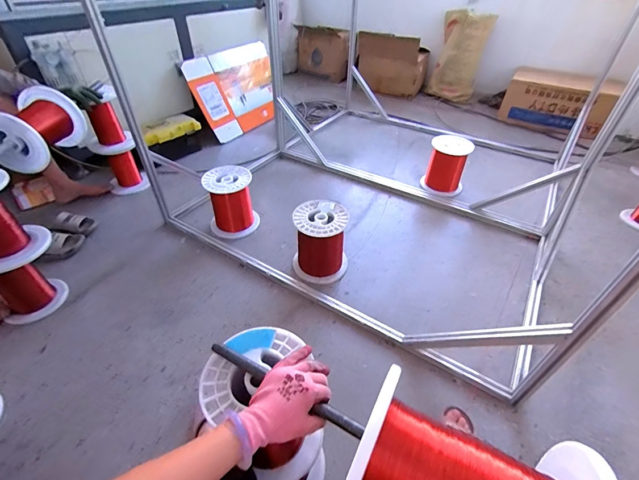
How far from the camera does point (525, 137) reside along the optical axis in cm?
226.1

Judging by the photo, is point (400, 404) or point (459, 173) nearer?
point (400, 404)

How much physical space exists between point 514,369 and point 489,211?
30.96 inches

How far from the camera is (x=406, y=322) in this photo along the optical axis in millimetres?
1127

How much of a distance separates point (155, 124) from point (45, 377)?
51.42 inches

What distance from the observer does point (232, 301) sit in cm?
113.0

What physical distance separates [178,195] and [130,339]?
0.84m

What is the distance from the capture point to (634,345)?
1014mm

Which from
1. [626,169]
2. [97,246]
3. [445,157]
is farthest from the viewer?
[626,169]

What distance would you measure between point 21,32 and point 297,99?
5.013 feet

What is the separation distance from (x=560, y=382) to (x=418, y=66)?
2.34 m

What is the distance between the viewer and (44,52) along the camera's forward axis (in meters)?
1.36

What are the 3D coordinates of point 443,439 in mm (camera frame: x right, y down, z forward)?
(143, 231, 377)

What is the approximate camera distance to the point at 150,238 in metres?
1.41

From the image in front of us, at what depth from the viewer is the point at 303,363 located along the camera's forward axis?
0.48 m

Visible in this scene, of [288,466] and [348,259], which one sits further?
[348,259]

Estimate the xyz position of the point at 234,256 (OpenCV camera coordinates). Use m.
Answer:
(-0.343, 0.067, 1.321)

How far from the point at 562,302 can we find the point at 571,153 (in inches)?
37.75

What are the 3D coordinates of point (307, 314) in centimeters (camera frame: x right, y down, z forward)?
(-4.0, 24.6, 108.7)

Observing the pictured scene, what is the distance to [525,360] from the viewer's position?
0.95 meters

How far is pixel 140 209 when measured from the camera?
1.52 metres

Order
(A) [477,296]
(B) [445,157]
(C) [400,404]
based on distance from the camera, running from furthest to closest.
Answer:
(B) [445,157] → (A) [477,296] → (C) [400,404]
